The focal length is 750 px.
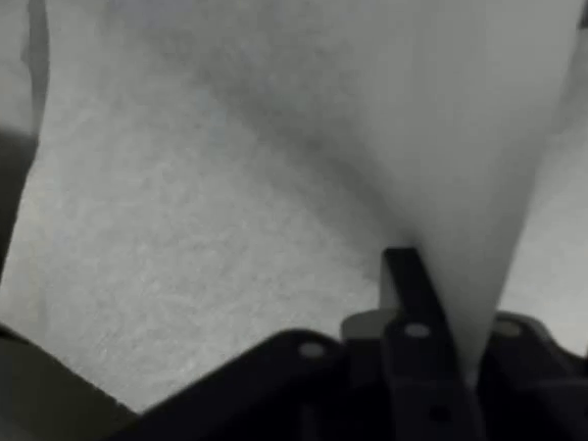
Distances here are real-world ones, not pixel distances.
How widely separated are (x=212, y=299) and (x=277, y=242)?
0.075 feet

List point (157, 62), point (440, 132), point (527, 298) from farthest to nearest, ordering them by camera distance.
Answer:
point (527, 298) → point (157, 62) → point (440, 132)

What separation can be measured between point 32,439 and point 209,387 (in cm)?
10.7

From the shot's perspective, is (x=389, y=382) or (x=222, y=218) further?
(x=222, y=218)

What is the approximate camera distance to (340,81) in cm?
16.1

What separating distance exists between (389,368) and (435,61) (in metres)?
0.065

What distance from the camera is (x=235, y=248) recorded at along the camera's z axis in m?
0.183

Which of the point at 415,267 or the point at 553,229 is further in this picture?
the point at 553,229

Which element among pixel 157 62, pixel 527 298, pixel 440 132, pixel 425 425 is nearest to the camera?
pixel 425 425

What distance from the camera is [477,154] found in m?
0.144

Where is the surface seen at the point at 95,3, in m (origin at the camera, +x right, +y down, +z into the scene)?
(-0.046, -0.050, 0.173)

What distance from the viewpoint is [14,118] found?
319 mm

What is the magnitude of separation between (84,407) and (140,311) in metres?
0.041

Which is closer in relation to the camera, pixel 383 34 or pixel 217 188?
pixel 383 34

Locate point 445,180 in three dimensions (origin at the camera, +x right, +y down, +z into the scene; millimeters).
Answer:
(30, -8, 150)

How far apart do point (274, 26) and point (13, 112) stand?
195mm

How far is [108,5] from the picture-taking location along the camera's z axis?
0.566 feet

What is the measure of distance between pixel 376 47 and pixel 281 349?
0.229 feet

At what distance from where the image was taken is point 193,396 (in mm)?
108

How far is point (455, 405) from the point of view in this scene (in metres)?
0.099

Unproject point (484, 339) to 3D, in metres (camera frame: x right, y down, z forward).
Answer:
(0.032, 0.020, 0.126)

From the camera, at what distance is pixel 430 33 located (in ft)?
0.487

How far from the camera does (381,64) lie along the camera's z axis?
15.6 cm
